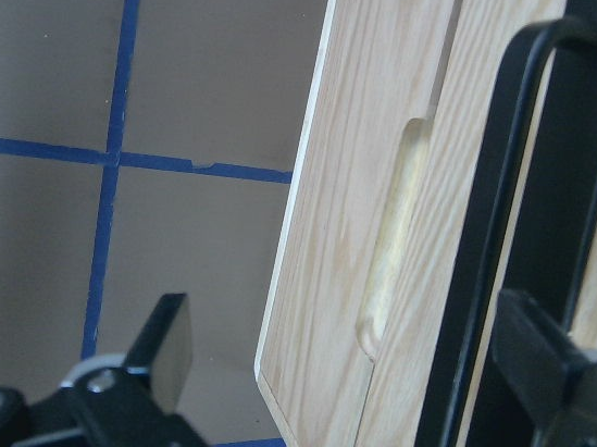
The arm brings its fingertips to the long black bar handle @ (490, 252) by translating the gripper 45 mm right, 19 mm up and 1 mm back.
